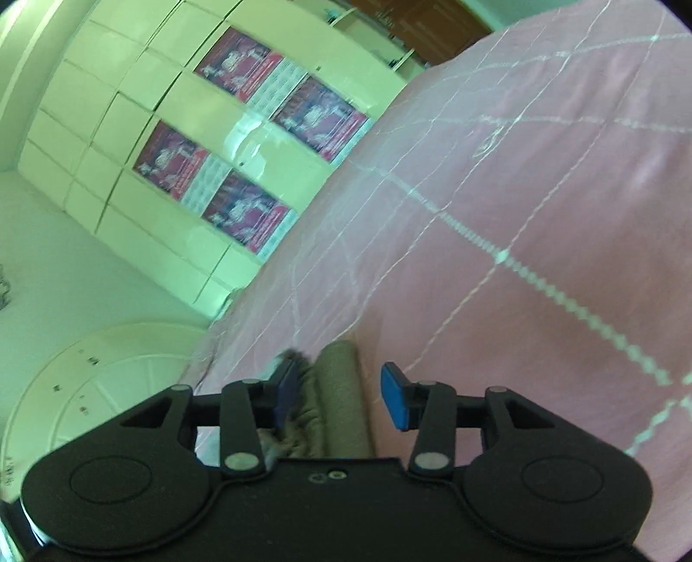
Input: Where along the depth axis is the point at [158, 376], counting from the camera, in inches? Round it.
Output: 56 inches.
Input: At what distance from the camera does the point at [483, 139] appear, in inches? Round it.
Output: 12 inches.
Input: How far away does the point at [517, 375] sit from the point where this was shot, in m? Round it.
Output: 0.14 meters.
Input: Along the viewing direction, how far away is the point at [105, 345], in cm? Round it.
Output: 130 centimeters.
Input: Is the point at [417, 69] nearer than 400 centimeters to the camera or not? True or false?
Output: True.
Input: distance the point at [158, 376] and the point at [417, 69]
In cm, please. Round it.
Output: 253 centimeters.
